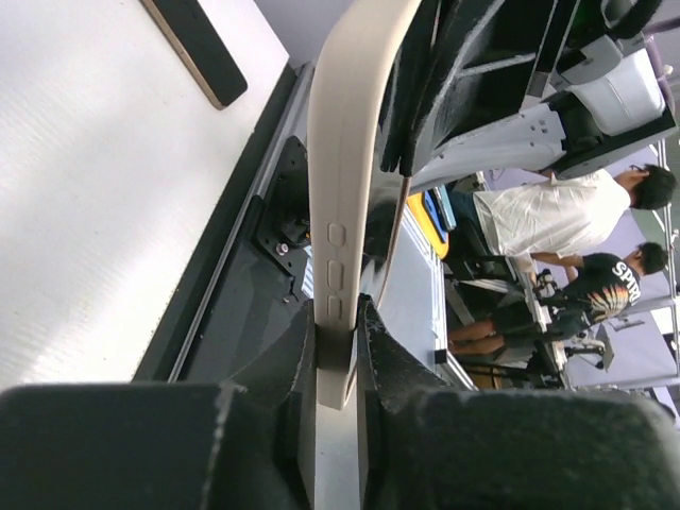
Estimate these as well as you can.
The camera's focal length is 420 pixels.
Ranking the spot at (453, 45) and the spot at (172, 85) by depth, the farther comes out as the spot at (172, 85).
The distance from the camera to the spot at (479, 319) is 149.6in.
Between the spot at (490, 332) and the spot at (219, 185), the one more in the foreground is the spot at (219, 185).
